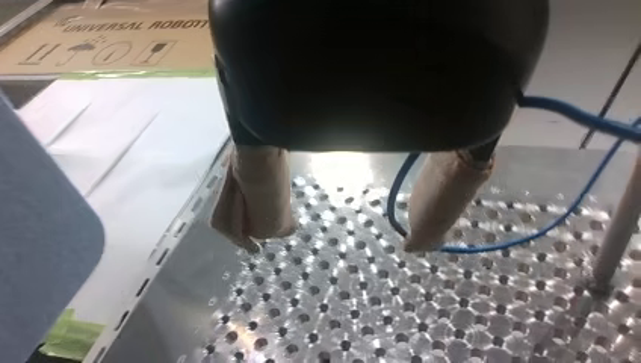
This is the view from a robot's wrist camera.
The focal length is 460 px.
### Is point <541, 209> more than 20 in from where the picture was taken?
No.

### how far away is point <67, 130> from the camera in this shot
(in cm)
96.5 cm.

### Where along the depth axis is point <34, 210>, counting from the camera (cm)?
32.0 cm.

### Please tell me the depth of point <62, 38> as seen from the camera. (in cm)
138.8 cm.

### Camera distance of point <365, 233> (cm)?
31.6 cm.

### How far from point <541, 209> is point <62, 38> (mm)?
1512 mm.

